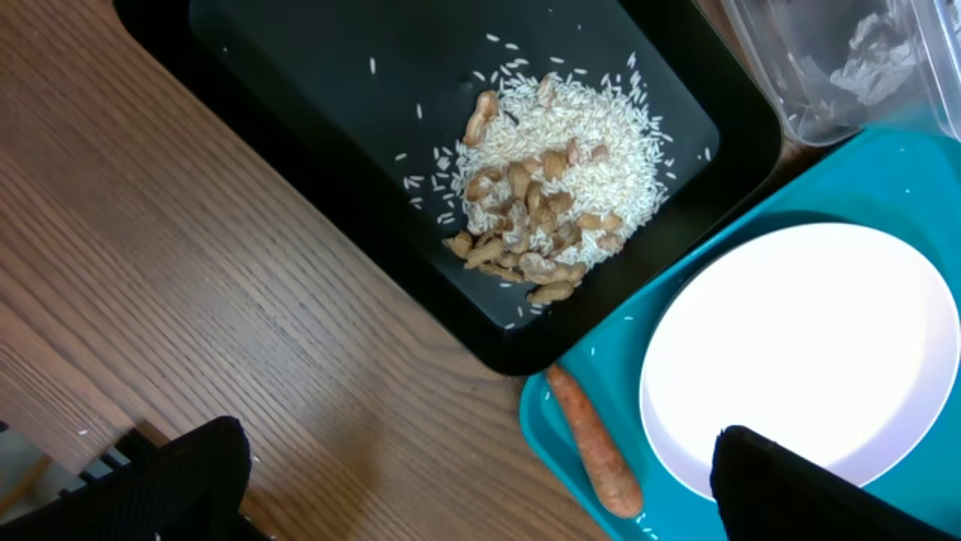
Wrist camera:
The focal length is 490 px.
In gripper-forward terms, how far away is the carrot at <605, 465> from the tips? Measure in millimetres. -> 140
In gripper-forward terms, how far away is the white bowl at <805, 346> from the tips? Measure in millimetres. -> 177
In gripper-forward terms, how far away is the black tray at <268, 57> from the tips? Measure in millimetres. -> 199
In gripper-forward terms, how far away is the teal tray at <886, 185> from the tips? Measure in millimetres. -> 195
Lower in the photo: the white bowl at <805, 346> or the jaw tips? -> the jaw tips
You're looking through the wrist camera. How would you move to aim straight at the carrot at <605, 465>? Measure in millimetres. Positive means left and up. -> (-75, -160)
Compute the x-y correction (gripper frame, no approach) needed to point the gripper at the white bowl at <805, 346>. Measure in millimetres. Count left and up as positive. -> (-199, -100)
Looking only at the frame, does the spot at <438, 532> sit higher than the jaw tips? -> no
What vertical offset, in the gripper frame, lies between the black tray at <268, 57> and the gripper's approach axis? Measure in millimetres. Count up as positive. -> 61
